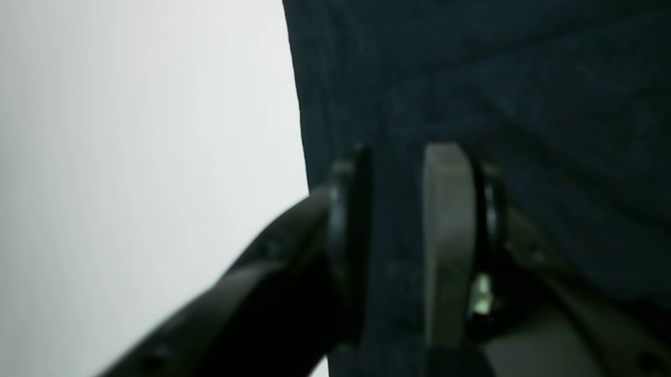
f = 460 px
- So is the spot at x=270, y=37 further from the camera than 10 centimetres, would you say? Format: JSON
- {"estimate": true}
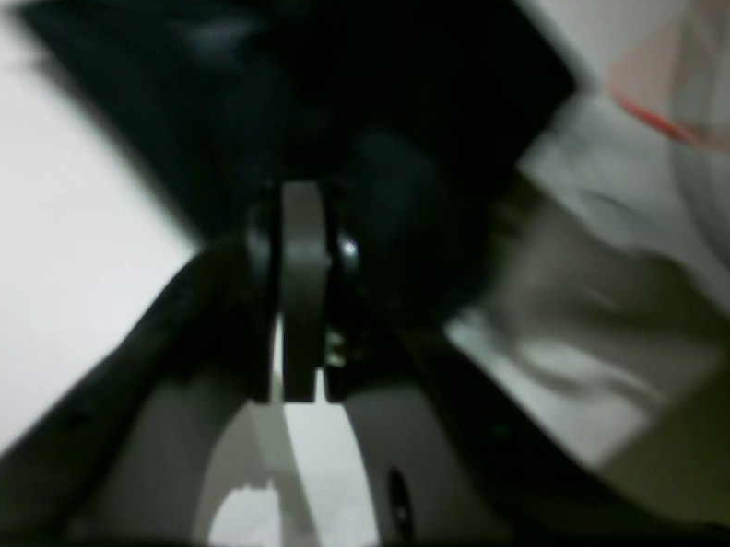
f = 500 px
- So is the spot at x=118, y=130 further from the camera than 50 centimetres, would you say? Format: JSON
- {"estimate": false}
